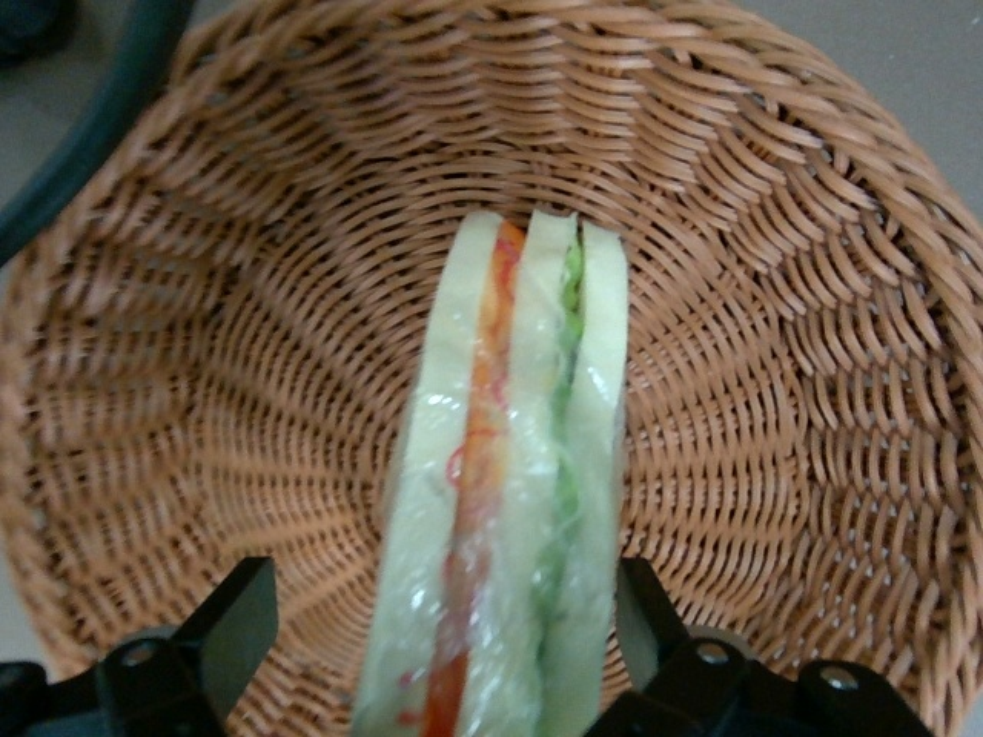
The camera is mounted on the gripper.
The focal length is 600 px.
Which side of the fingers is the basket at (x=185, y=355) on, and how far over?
The horizontal offset in the image from the tool tip to the basket at (x=185, y=355) is 9.7 centimeters left.
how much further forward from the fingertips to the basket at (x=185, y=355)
Counting only the direction the gripper points, the basket at (x=185, y=355) is ahead of the jaw tips by 5.5 centimeters.
